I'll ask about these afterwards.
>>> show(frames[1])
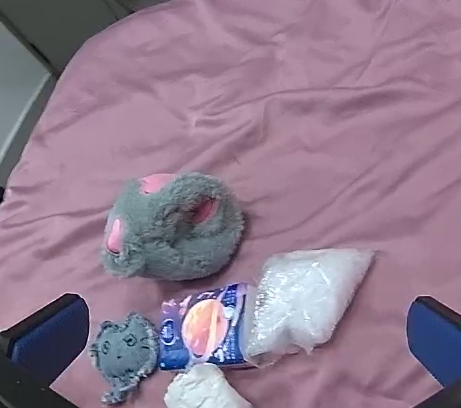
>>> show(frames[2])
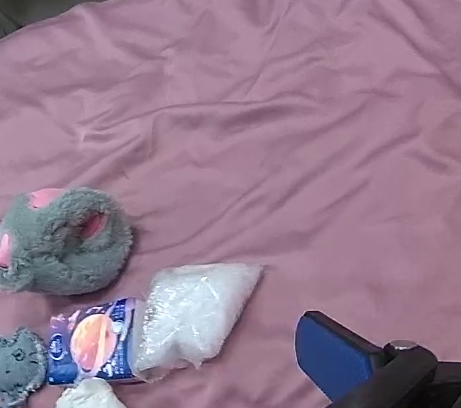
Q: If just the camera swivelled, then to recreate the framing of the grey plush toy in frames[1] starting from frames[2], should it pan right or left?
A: left
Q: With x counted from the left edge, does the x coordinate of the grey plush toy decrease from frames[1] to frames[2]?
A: yes
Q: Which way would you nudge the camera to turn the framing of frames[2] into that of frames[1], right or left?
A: left
